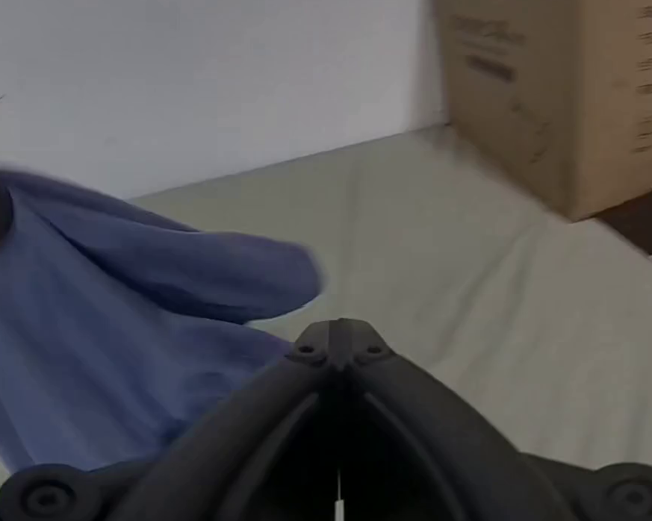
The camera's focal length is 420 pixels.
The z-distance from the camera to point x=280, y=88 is 102.2 centimeters.
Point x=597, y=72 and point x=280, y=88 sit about 76.8 centimeters from each other.
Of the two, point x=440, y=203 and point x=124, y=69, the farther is point x=124, y=69.
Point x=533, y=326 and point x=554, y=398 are 11.1 centimeters apart.
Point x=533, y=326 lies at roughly 49.1 centimeters from the camera.
